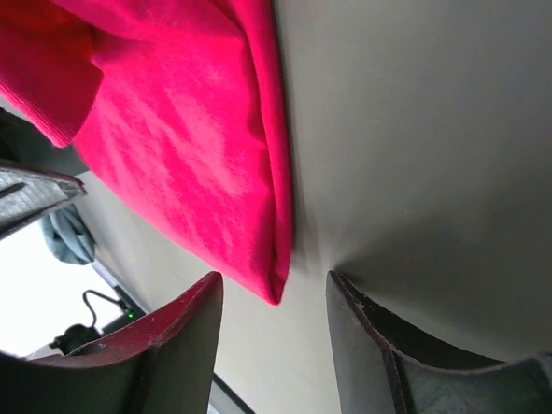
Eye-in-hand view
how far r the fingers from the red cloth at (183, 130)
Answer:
About 72 mm.
